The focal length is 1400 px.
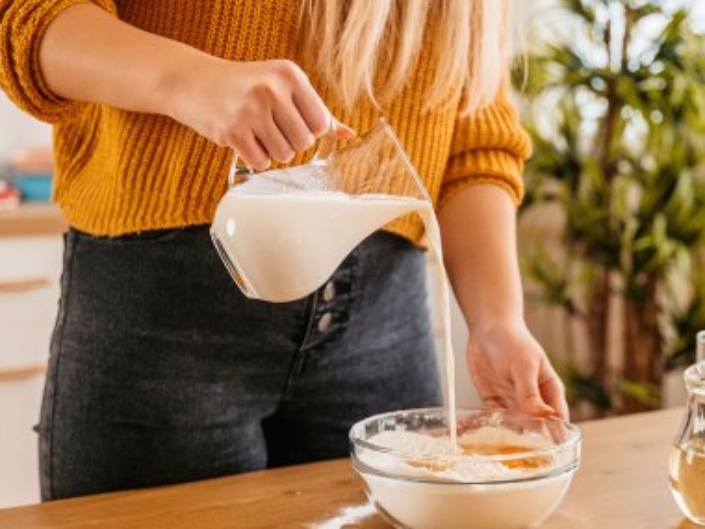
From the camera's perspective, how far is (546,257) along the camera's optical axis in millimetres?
3202

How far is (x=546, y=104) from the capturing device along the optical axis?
10.9 ft

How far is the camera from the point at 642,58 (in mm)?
2909

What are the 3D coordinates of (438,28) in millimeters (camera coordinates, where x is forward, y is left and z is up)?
(1320, -81, 223)

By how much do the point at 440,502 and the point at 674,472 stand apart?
20 cm

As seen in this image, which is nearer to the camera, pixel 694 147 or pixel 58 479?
pixel 58 479

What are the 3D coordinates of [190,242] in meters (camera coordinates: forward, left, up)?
(1.24, 0.14, 0.02)

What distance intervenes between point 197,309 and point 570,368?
1.97 meters

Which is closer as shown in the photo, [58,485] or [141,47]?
[141,47]

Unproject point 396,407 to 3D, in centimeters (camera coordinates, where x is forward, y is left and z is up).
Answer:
(134, -4, -14)

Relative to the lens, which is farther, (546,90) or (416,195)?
(546,90)

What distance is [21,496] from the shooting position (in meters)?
2.89

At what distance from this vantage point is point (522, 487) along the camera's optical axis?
3.18 ft

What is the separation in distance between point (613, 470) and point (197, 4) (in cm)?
54

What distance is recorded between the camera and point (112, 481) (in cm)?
124

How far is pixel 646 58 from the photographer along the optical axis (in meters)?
2.91

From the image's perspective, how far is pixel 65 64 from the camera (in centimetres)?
110

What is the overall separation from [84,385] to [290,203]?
37 centimetres

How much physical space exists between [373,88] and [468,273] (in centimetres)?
19

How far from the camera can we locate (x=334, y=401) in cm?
129

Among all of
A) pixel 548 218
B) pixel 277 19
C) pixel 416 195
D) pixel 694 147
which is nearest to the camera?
pixel 416 195

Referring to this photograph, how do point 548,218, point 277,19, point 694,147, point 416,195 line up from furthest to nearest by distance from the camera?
1. point 548,218
2. point 694,147
3. point 277,19
4. point 416,195

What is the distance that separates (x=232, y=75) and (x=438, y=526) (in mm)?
344
